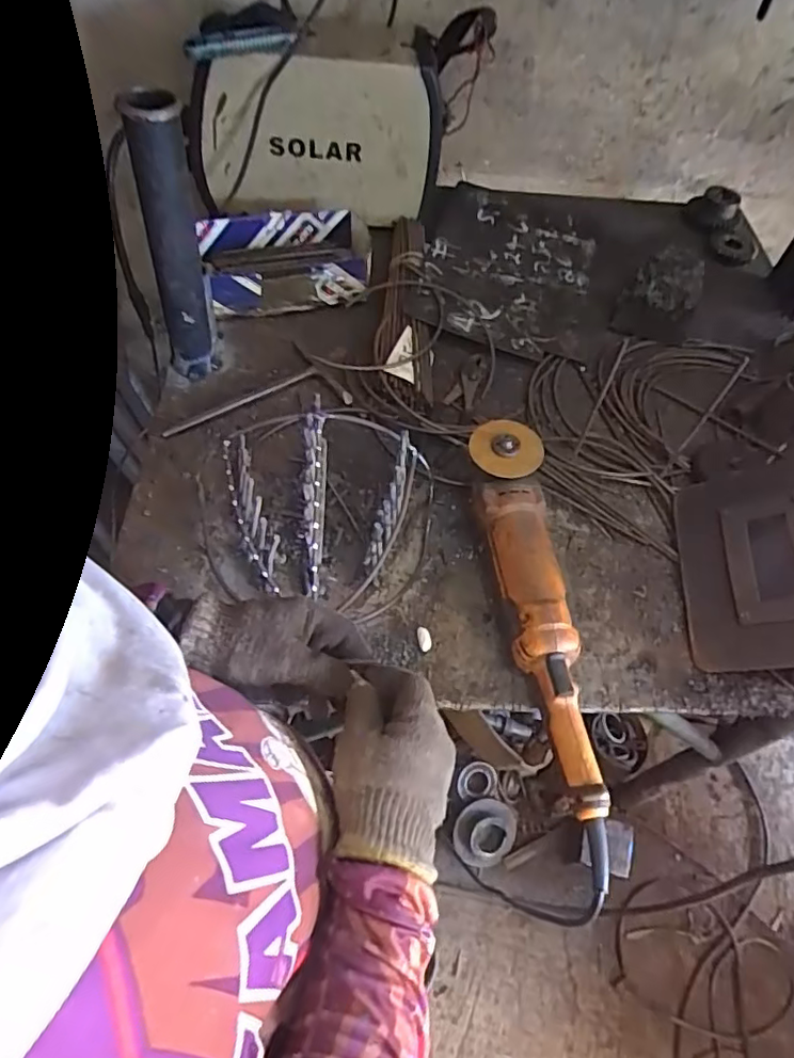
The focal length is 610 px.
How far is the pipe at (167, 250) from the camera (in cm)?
64.6
